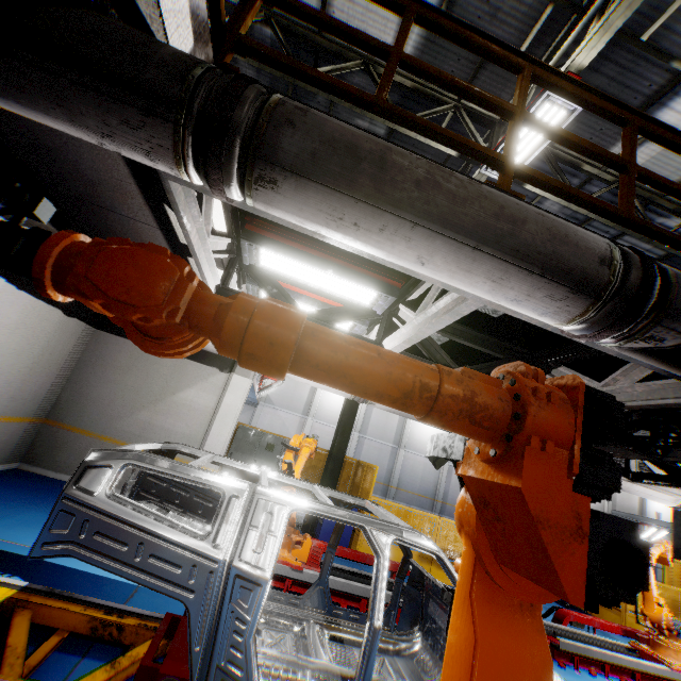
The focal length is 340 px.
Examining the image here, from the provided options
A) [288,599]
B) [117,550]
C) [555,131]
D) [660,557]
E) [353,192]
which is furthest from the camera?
[660,557]

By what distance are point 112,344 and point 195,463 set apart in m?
6.94

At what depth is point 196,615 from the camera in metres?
2.28

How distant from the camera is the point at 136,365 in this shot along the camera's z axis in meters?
8.28

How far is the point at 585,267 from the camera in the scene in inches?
61.7

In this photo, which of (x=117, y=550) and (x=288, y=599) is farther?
(x=288, y=599)

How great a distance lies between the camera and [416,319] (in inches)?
119

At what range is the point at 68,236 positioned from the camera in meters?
0.74

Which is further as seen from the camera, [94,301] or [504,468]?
[504,468]

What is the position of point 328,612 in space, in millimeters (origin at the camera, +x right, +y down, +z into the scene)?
(-143, 3184, 3988)

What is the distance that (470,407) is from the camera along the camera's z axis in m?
0.83

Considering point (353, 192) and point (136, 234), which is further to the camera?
point (136, 234)

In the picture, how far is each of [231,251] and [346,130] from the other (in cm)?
264

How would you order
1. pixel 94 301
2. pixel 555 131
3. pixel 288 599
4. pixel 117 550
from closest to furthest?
pixel 94 301
pixel 117 550
pixel 555 131
pixel 288 599

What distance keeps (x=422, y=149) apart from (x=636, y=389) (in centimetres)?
687

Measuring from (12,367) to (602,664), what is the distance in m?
12.0

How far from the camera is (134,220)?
3.77 metres

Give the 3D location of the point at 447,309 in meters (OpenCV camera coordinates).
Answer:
(0.79, -0.23, 2.53)

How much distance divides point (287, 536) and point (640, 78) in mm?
9393

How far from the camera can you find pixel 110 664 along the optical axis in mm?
2783

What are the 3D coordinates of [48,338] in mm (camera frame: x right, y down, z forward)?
(-5857, -32, 6828)

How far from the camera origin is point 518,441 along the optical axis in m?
0.80

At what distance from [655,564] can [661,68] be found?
38245 mm
